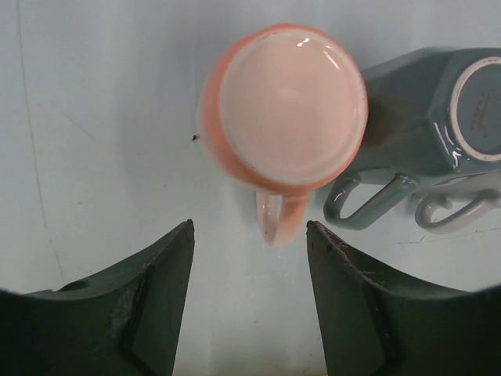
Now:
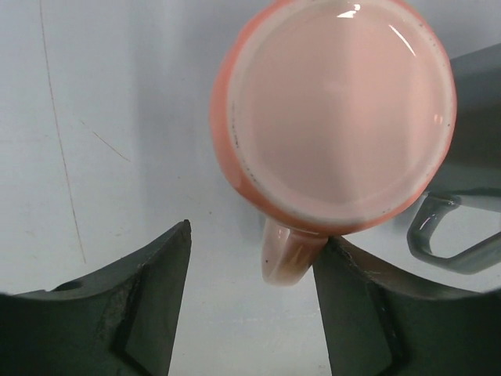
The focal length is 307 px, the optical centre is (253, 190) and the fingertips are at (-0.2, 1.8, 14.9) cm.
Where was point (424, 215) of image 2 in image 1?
[336, 191]
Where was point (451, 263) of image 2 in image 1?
[349, 221]
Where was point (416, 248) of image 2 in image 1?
[329, 216]
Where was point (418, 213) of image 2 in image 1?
[332, 190]
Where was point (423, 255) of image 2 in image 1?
[334, 219]
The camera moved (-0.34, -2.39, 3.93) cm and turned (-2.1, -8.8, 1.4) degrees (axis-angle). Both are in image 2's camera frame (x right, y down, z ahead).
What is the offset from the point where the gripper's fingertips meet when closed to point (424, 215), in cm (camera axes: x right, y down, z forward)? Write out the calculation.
Match in image 1: (336, 191)
Lens distortion: small
With the camera's turn undone = (336, 191) rotated by (2.1, 8.8, -1.4) degrees = (389, 177)
Disparity in y = 177 - 215 = -38 px
Pixels from centre = 177 - 190 = -13 px
Depth = (focal length · move down - pixels from centre · move ahead) / disparity = (307 · (-2.39) - (-13) · 3.93) / (-38) = (-733.73 - (-51.09)) / (-38) = -682.64 / (-38) = 18.0 cm
Right of the camera ≈ 10.2 cm
Down from the camera ≈ 1.5 cm
Offset = (right, down, depth) - fingertips = (10.2, 1.5, 18.0) - (-0.2, 1.8, 14.9) = (10.4, -0.3, 3.1) cm
Would the fingertips close on that exact spot? no
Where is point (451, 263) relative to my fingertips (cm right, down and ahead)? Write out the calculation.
Match in image 1: (349, 221)
Lens distortion: small
With the camera's turn undone = (349, 221) rotated by (2.1, 8.8, -1.4) degrees = (404, 208)
Disparity in y = 208 - 263 = -55 px
Pixels from centre = 208 - 190 = 18 px
Depth = (focal length · move down - pixels from centre · move ahead) / disparity = (307 · (-2.39) - 18 · 3.93) / (-55) = (-733.73 - 70.74) / (-55) = -804.47 / (-55) = 14.6 cm
Right of the camera ≈ 9.6 cm
Down from the camera ≈ 3.5 cm
Offset = (right, down, depth) - fingertips = (9.6, 3.5, 14.6) - (-0.2, 1.8, 14.9) = (9.8, 1.7, -0.3) cm
Would the fingertips close on that exact spot? no
